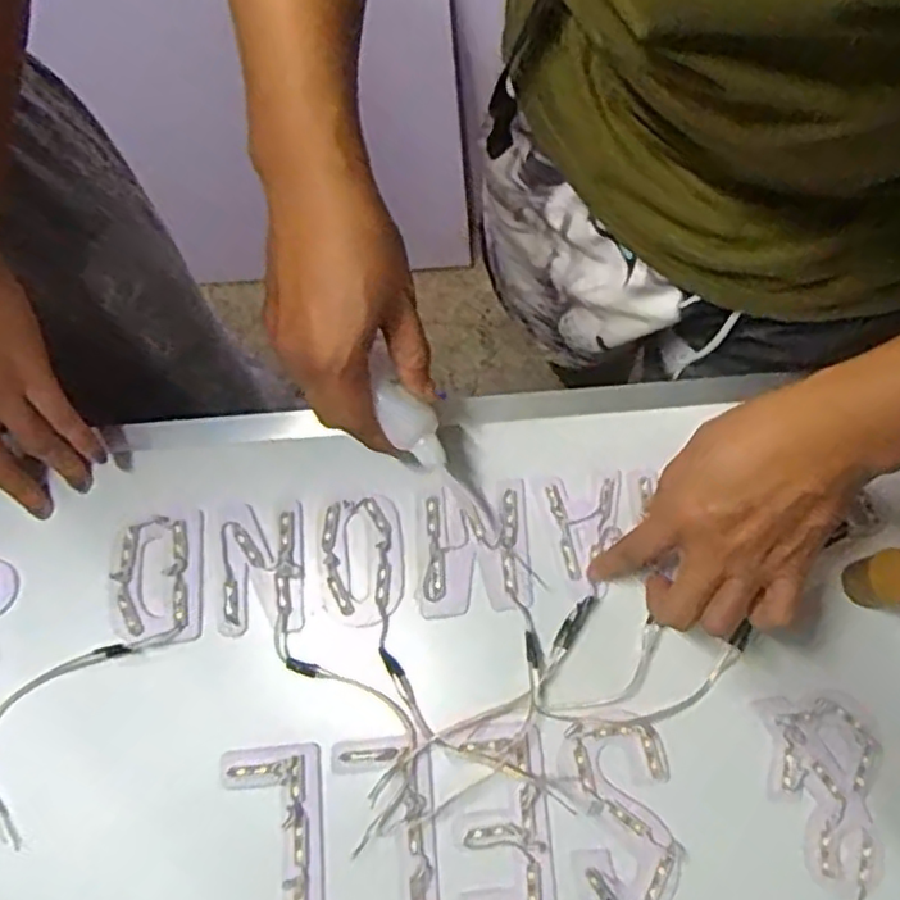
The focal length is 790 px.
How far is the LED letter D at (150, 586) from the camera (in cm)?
49.1
